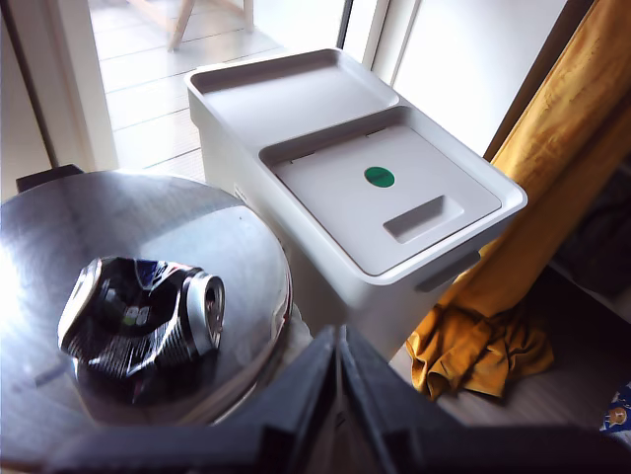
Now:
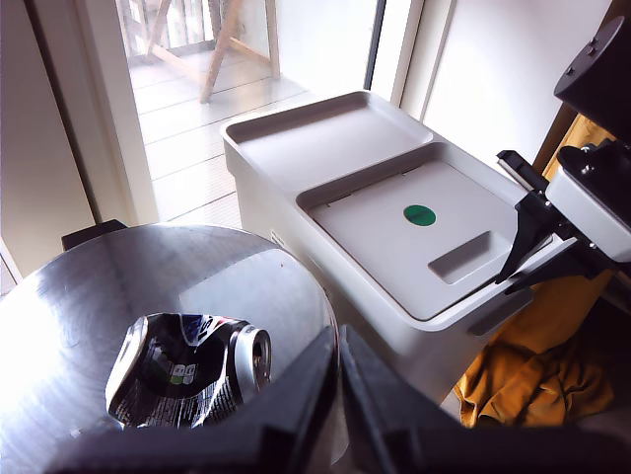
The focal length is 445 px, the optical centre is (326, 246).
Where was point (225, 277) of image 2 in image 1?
[183, 227]
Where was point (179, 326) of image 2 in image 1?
[134, 270]
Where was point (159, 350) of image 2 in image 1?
[112, 291]
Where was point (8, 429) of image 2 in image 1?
out of view
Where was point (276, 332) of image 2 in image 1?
[231, 281]
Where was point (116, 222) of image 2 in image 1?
[73, 167]
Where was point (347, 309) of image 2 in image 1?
[302, 262]
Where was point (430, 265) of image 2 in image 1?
[385, 225]
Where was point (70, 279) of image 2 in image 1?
[24, 221]
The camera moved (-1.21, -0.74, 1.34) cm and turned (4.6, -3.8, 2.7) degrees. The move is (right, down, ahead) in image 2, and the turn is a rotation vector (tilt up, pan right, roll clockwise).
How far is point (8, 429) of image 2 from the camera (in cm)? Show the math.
In image 1: out of view, so can't triangulate
Estimated depth ≈ 30.7 cm
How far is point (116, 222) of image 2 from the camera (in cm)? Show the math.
In image 1: (73, 167)
Lens distortion: small
With the camera's turn undone = (73, 167) rotated by (-4.6, 3.8, -2.7) degrees = (110, 216)
Parallax in x = 110 - 116 = -6 px, too small to triangulate
Estimated depth ≈ 50.0 cm
